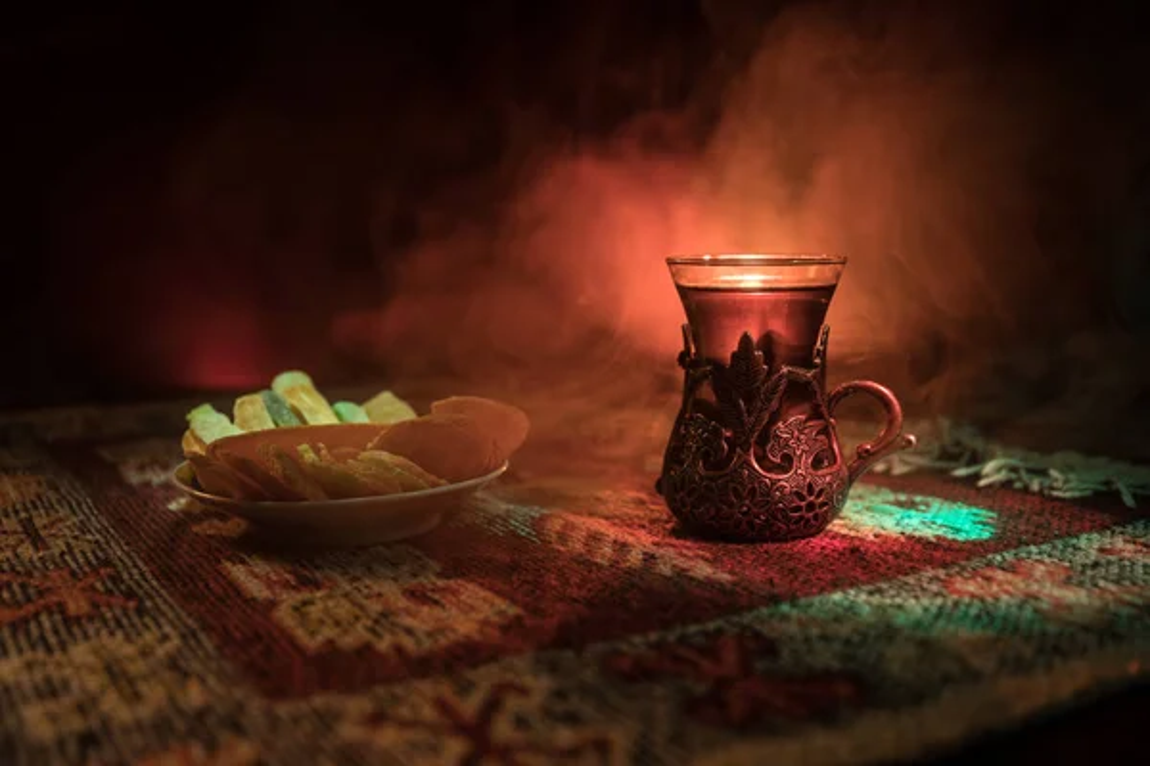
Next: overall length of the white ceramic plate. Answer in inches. 4.4
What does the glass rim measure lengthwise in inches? 2.6
